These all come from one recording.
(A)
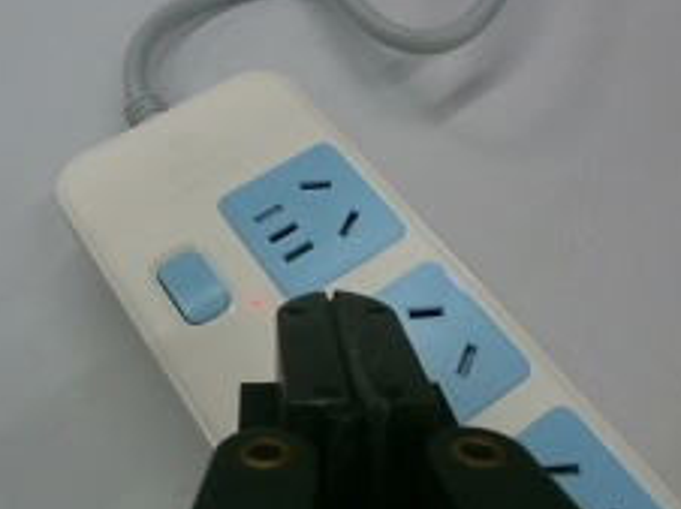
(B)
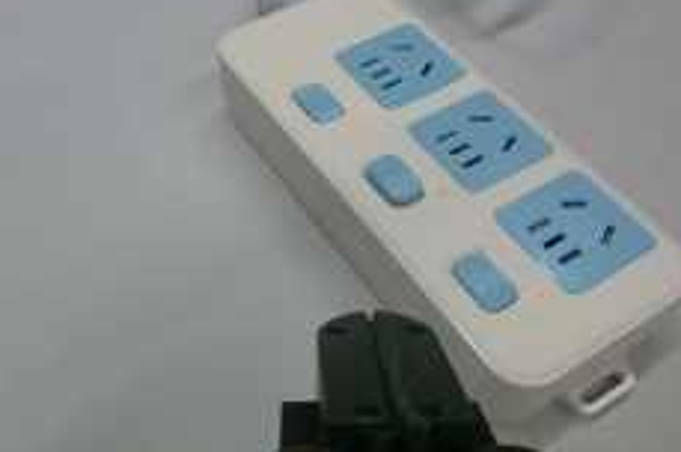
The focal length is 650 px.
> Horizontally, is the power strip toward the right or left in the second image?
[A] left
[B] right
[B] right
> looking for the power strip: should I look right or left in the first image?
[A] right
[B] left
[B] left
